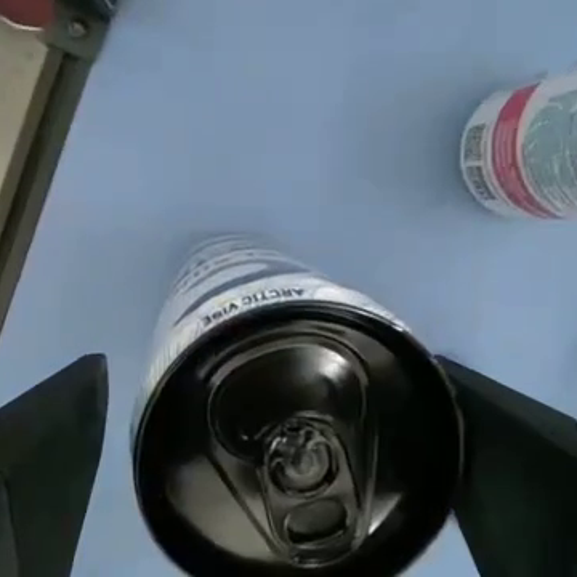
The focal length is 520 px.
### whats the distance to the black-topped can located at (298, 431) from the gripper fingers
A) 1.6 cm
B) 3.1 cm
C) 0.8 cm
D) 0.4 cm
B

